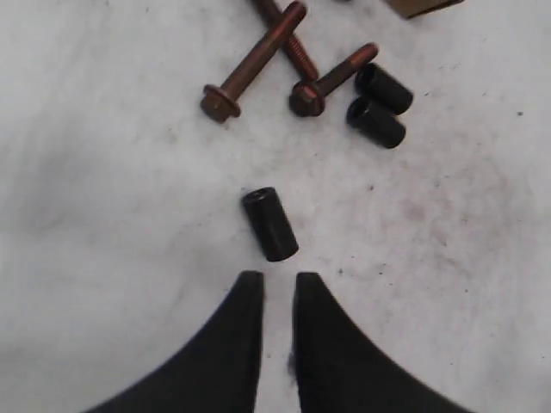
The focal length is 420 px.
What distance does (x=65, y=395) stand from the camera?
0.538ft

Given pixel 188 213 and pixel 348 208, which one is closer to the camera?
pixel 188 213

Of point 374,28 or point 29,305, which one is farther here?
point 374,28

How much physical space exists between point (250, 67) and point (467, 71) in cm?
19.3

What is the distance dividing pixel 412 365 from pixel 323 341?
0.220 metres

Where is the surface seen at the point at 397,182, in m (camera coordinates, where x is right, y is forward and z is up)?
(0.077, 0.269, 0.003)

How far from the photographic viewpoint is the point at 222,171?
0.669 feet

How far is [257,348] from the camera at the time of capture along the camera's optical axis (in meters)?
0.103

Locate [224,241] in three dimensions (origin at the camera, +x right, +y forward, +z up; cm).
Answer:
(-2.5, 20.3, -2.5)

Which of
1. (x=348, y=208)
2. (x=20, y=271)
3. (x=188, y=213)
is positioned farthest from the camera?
(x=348, y=208)

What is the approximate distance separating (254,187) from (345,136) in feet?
0.227

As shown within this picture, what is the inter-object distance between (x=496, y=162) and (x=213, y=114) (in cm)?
23.9

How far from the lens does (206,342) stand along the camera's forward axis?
0.080 metres

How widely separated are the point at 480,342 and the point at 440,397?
287 millimetres

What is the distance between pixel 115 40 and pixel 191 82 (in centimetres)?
3.6

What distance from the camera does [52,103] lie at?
16.6 centimetres

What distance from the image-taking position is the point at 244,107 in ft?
0.697

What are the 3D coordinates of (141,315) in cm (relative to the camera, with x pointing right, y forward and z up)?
(-5.7, 18.0, -5.4)

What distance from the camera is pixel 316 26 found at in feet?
0.790

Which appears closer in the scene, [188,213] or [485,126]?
[188,213]

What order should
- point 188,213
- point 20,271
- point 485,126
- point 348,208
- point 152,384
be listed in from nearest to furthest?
1. point 152,384
2. point 20,271
3. point 188,213
4. point 348,208
5. point 485,126

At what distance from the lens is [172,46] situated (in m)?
0.194

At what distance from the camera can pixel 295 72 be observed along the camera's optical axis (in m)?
0.231
